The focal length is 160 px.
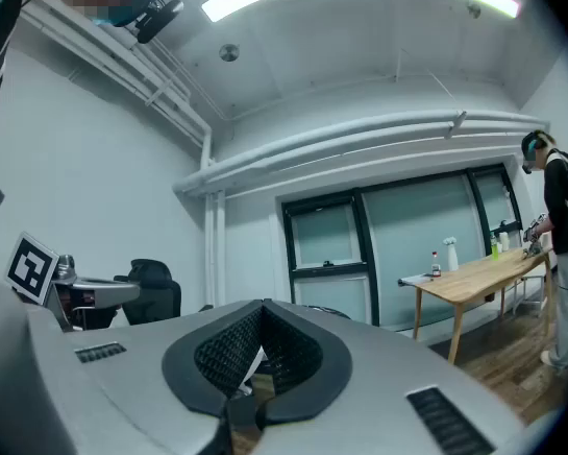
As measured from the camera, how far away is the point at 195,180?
1445 millimetres

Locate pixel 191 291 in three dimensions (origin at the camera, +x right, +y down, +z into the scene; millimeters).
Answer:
(-1072, 776, 1601)

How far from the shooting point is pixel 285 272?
167.4cm

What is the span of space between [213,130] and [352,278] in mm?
2788

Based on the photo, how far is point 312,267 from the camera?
1.812 meters

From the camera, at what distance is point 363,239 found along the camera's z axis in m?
1.646

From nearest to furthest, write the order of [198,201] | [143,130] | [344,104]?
1. [143,130]
2. [344,104]
3. [198,201]

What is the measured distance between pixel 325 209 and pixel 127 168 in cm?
218.7

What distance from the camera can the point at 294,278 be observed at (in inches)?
71.72

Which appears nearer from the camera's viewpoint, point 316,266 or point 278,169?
point 278,169

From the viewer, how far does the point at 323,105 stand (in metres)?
1.612

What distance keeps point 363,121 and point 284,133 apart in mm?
963

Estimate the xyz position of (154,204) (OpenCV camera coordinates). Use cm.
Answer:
(-133.9, -23.2, 130.7)

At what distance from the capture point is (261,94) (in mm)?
1730

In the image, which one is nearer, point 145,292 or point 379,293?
point 145,292

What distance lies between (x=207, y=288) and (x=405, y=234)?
225.1 centimetres

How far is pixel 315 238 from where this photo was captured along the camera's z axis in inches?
73.70
